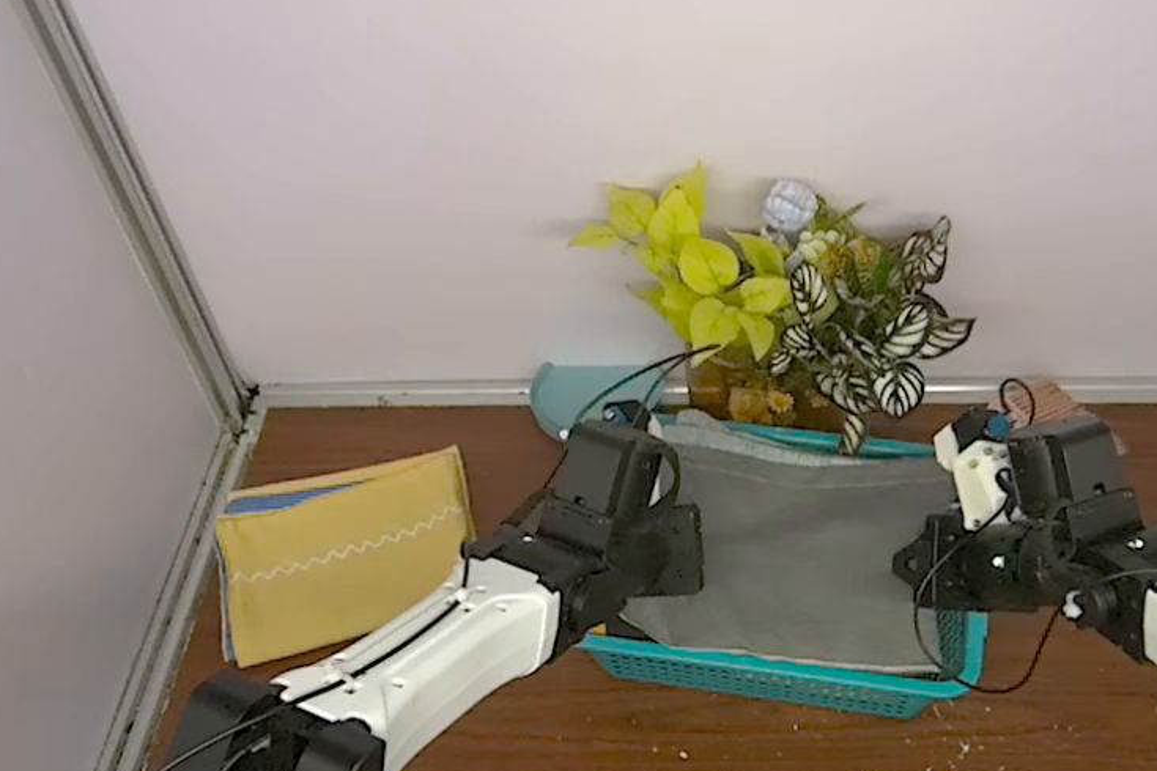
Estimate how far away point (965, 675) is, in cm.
89.1
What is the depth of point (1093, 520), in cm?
69.9
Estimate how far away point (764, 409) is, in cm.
107.8
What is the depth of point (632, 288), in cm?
104.9
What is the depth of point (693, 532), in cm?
84.6
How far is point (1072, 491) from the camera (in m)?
0.70
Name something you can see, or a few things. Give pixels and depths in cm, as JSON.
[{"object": "artificial green plant", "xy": [811, 317], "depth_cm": 94.2}]
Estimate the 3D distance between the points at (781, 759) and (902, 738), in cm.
10.5
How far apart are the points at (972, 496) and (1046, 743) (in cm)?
27.0
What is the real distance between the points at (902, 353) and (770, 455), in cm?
14.3
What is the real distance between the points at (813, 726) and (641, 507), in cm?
32.1
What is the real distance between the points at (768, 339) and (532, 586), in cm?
35.7
